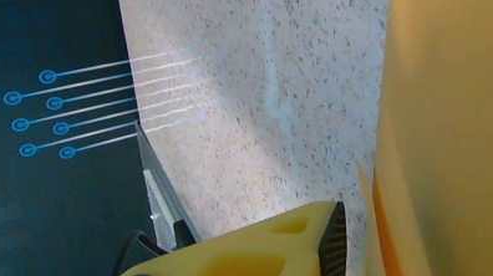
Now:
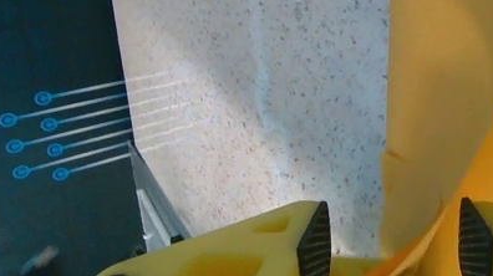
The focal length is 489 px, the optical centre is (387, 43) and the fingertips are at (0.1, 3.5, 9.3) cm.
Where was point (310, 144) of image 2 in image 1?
[303, 151]
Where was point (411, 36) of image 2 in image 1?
[412, 44]
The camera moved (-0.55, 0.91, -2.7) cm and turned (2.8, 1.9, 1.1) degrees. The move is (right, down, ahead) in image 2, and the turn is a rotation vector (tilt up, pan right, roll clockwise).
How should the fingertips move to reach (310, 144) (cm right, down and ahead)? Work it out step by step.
In image 1: (303, 151)
Lens distortion: small
With the camera's turn undone = (303, 151) rotated by (-2.8, -1.9, -1.1) degrees = (287, 179)
Shift in y = 179 − 144 = 35 px
Pixels from centre = 179 − 43 = 136 px
Depth = (focal length × move down − pixels from centre × move ahead) ÷ shift = (489 × 0.91 − 136 × (-2.7)) ÷ 35 = (444.99 − (-367.2)) ÷ 35 = 812.19 ÷ 35 = 23.2 cm
Right of the camera = (x − centre x) × depth ÷ focal length = (310 − 387) × 23.2 ÷ 489 = -3.7 cm
Down from the camera = (y − centre y) × depth ÷ focal length = (144 − 43) × 23.2 ÷ 489 = 4.8 cm
From the fingertips = (right, down, depth) − fingertips = (-3.7, 4.8, 23.2) − (0.1, 3.5, 9.3) = (-3.8, 1.3, 13.9) cm
Between the fingers? no
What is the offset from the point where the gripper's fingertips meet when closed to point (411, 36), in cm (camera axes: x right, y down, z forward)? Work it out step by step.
In image 1: (412, 44)
Lens distortion: small
With the camera's turn undone = (412, 44) rotated by (-2.8, -1.9, -1.1) degrees = (396, 68)
Shift in y = 68 − 36 = 32 px
Pixels from centre = 68 − 43 = 25 px
Depth = (focal length × move down − pixels from centre × move ahead) ÷ shift = (489 × 0.91 − 25 × (-2.7)) ÷ 32 = (444.99 − (-67.5)) ÷ 32 = 512.49 ÷ 32 = 16.0 cm
Right of the camera = (x − centre x) × depth ÷ focal length = (411 − 387) × 16.0 ÷ 489 = 0.8 cm
Down from the camera = (y − centre y) × depth ÷ focal length = (36 − 43) × 16.0 ÷ 489 = -0.2 cm
From the fingertips = (right, down, depth) − fingertips = (0.8, -0.2, 16.0) − (0.1, 3.5, 9.3) = (0.7, -3.7, 6.7) cm
Between the fingers? no
